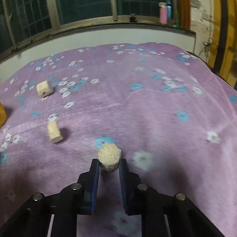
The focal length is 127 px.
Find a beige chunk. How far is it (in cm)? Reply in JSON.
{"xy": [109, 156], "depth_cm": 11.9}
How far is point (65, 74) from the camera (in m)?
0.315
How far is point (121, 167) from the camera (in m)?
0.105
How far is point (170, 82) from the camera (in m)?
0.217
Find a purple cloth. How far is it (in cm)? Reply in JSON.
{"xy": [161, 118], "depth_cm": 15.5}
